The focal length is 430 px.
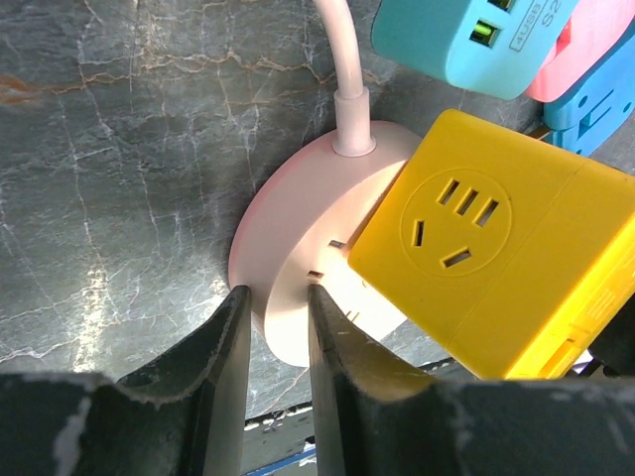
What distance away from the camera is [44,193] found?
10.5 centimetres

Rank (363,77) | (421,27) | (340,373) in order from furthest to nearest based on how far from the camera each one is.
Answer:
(363,77) → (421,27) → (340,373)

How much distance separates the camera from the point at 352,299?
16.3 centimetres

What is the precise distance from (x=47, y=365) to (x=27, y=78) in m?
0.10

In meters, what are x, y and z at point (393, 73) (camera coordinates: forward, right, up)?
(0.151, 0.026, 0.057)

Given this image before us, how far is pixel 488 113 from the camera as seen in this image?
199 millimetres

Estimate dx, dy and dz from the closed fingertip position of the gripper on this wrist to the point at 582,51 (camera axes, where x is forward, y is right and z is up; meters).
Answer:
(0.032, 0.121, 0.095)

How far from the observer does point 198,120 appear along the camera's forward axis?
0.390ft

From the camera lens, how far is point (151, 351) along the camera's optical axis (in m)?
0.16

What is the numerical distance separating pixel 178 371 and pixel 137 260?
70 mm

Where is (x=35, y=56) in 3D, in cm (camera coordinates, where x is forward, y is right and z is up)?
(8.8, -6.1, 4.0)

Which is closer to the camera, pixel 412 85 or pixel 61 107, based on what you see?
pixel 61 107

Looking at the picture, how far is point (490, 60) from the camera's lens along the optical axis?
5.06 inches

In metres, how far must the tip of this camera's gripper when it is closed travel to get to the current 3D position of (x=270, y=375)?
0.10

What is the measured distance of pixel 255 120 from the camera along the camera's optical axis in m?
0.13

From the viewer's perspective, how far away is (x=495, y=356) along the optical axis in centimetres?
10.7

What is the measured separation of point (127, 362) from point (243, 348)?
0.07 meters

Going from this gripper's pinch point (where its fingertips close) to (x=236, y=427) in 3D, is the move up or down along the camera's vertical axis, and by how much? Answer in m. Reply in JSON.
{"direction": "down", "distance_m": 0.025}

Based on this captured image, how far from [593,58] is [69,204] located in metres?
0.21

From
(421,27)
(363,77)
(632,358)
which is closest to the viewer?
(421,27)

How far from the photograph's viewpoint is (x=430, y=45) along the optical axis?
0.396 feet

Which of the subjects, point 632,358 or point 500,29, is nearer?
point 500,29

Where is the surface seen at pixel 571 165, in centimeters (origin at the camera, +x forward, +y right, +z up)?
(10.6, 6.0, 1.7)

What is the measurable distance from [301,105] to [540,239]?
0.08m

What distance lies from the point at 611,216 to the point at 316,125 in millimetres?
86

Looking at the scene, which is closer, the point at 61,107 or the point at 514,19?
the point at 61,107

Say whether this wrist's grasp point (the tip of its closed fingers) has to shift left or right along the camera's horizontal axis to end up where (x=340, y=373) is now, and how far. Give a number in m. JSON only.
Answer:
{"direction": "right", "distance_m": 0.018}
